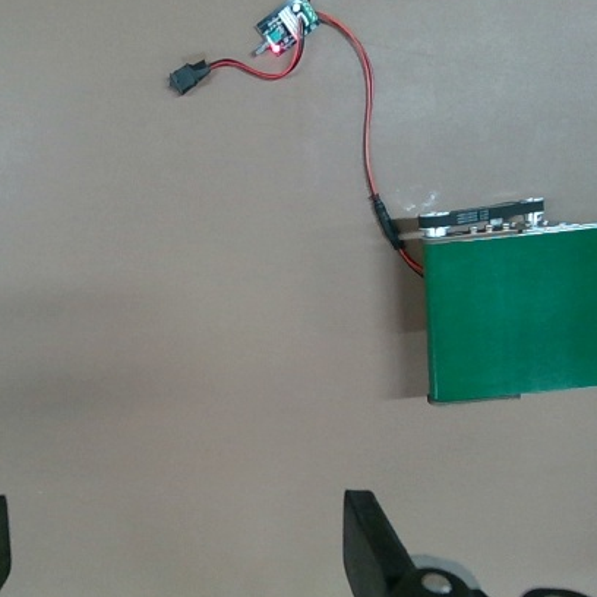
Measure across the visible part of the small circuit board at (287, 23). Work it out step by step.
Actual size ≈ 6.2 cm
Edges: (256, 49), (311, 5)
Apparent size = √((311 - 256)² + (49 - 5)²) = 70 px
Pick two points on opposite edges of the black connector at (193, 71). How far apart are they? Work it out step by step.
Actual size ≈ 3.8 cm
Edges: (173, 86), (206, 63)
Apparent size = √((206 - 173)² + (86 - 63)²) = 40 px
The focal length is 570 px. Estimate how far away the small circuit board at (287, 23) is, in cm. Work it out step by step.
Distance from the camera = focal length · actual size / apparent size = 570 · 6.2 / 70 = 50.5 cm
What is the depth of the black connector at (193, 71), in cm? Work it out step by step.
Distance from the camera = focal length · actual size / apparent size = 570 · 3.8 / 40 = 54.1 cm
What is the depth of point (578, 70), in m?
0.528
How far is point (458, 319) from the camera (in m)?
0.511
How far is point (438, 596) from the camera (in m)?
0.101
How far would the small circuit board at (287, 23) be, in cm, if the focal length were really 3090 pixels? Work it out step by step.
Distance from the camera = focal length · actual size / apparent size = 3090 · 6.2 / 70 = 273.7 cm
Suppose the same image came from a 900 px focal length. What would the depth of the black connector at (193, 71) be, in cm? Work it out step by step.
Distance from the camera = focal length · actual size / apparent size = 900 · 3.8 / 40 = 85.5 cm
